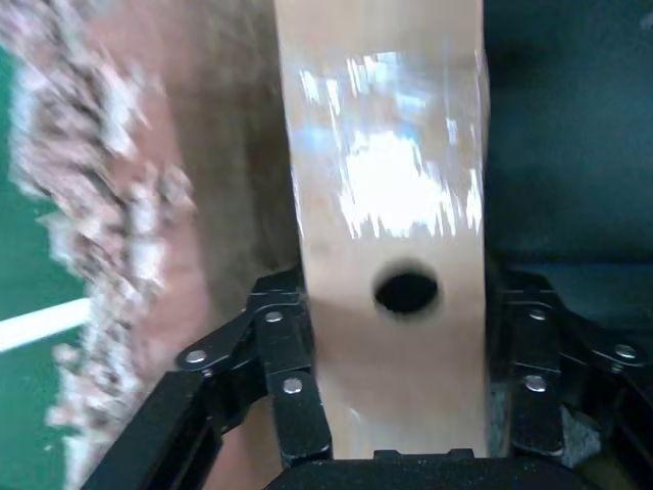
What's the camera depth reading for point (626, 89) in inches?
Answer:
Depth: 8.4 in.
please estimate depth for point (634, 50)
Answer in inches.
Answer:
Somewhere near 8.2 in.
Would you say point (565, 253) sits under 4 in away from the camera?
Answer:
No.
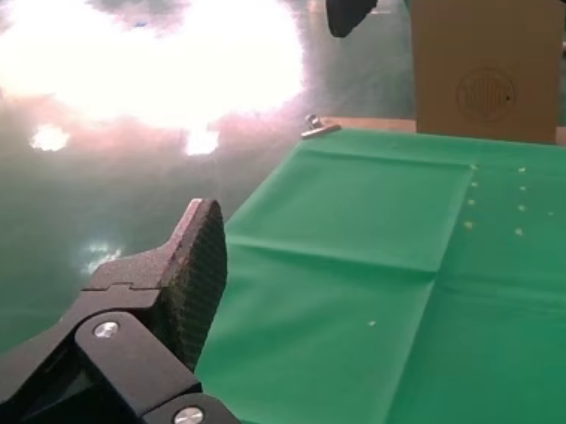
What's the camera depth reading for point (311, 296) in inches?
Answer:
Depth: 30.7 in.
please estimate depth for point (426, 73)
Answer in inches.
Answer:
Somewhere near 60.4 in.
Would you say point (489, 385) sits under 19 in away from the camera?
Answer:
No.
